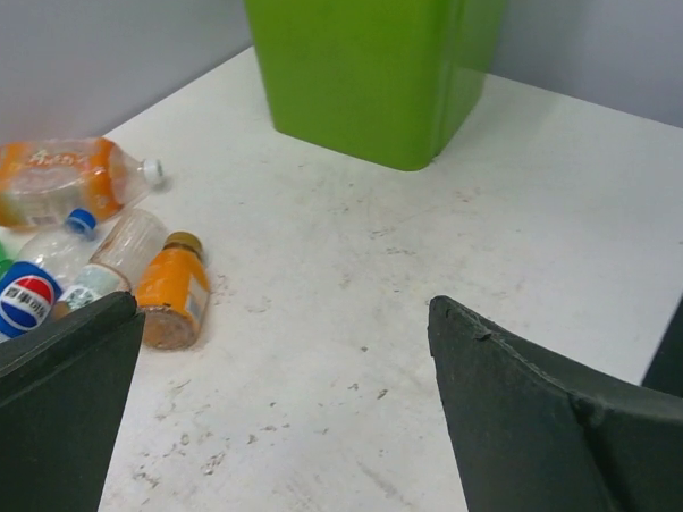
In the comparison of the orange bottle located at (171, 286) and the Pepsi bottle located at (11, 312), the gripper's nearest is the orange bottle.
